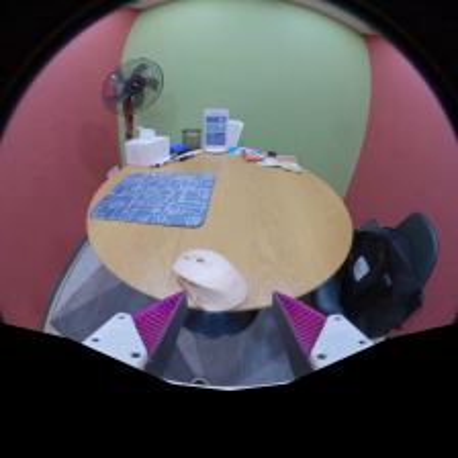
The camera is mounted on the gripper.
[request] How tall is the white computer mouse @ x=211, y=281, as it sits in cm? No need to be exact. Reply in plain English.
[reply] As it sits, the white computer mouse @ x=211, y=281 is 4 cm tall.
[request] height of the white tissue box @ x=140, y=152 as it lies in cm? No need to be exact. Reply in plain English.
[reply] As it sits, the white tissue box @ x=140, y=152 is 9 cm tall.
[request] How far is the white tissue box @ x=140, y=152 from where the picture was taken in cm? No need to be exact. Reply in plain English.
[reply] The estimated depth of the white tissue box @ x=140, y=152 from the camera is 55 cm.
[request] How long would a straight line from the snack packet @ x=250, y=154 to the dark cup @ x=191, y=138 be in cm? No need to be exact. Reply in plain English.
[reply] The real-world distance between the snack packet @ x=250, y=154 and the dark cup @ x=191, y=138 is approximately 27 cm.
